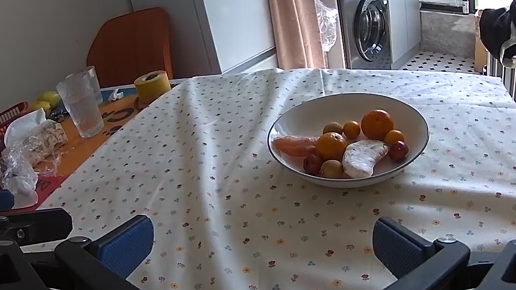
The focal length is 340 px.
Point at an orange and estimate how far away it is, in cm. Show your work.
Location: (377, 122)
Edge pixels: (365, 135), (388, 113)
Size in the image = sqrt((388 - 365)^2 + (135 - 113)^2) = 32 px
Actual size: about 4.2 cm
Distance = focal length * actual size / size in the image = 340 * 4.2 / 32 = 44.6 cm
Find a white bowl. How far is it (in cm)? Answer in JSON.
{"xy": [303, 120], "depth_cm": 48.7}
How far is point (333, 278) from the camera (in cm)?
28.1
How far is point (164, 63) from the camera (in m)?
1.228
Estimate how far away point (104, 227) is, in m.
0.397
